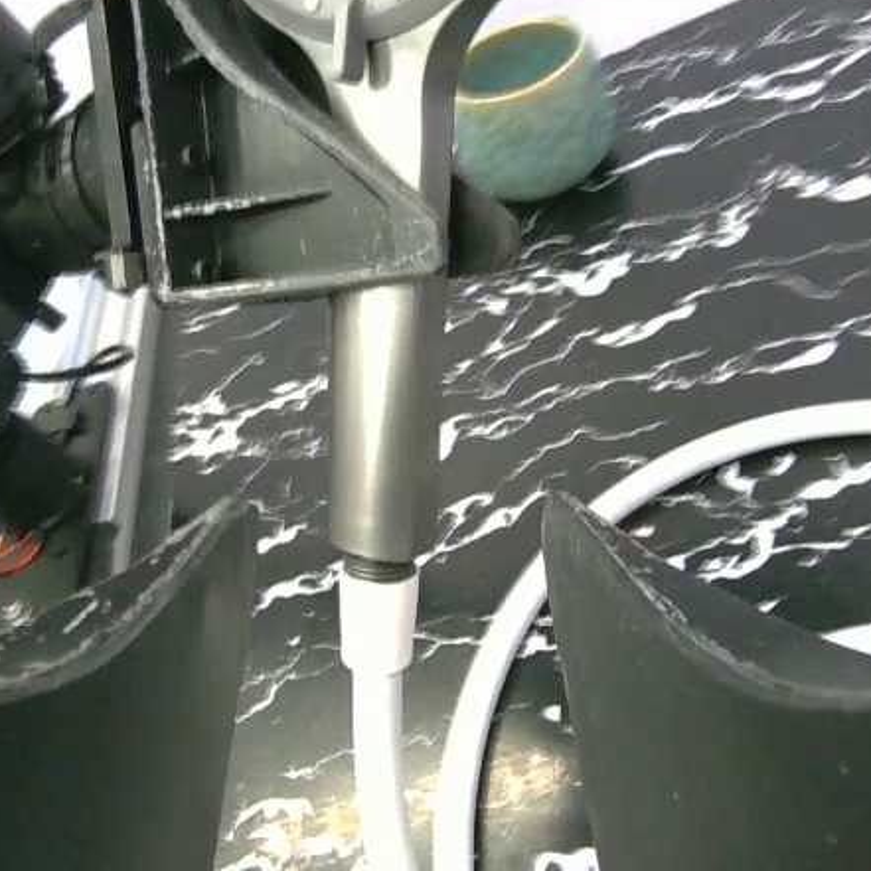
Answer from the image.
Prompt: How far is the teal cup at [538, 119] from the end of the gripper fingers?
A) 378 millimetres
B) 194 millimetres
Response: A

